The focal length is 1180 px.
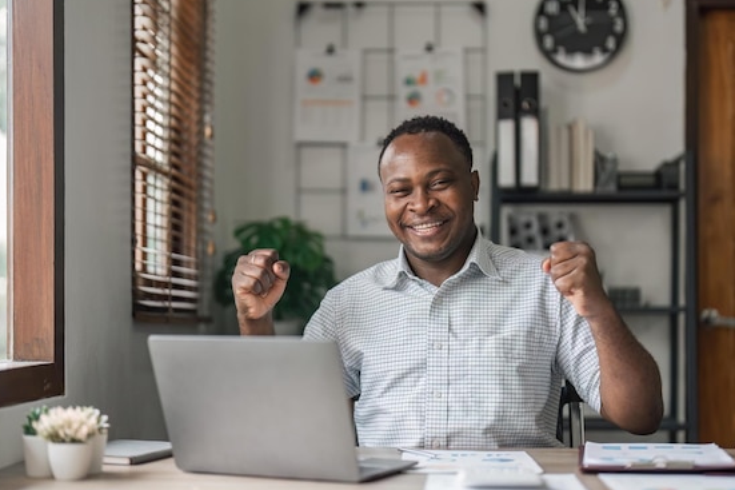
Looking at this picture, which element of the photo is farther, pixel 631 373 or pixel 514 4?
pixel 514 4

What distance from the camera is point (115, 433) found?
8.36 feet

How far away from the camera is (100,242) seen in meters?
2.35

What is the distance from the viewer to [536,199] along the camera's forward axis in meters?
3.99

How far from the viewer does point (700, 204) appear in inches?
163

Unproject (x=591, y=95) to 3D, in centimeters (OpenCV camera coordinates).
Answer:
(80, -53, 418)

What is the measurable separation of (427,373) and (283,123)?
83.1 inches

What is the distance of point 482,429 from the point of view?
218cm

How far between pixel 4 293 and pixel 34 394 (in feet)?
0.67

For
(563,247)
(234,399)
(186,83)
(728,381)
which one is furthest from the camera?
(728,381)

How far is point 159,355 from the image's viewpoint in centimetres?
159

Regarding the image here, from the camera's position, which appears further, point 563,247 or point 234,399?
point 563,247

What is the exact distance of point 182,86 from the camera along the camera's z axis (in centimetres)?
324

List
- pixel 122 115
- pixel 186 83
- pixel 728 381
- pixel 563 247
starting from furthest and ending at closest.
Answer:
pixel 728 381
pixel 186 83
pixel 122 115
pixel 563 247

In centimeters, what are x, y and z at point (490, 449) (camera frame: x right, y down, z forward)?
(21, 35, 204)

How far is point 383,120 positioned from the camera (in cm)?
419

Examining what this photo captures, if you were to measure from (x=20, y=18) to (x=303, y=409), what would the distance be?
3.08ft

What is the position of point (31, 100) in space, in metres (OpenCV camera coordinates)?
(-0.57, -0.25, 2.01)

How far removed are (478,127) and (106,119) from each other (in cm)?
202

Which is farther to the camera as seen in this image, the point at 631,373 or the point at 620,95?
the point at 620,95

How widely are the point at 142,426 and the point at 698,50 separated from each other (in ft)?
8.08

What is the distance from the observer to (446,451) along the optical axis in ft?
6.16

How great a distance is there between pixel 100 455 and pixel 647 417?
966mm
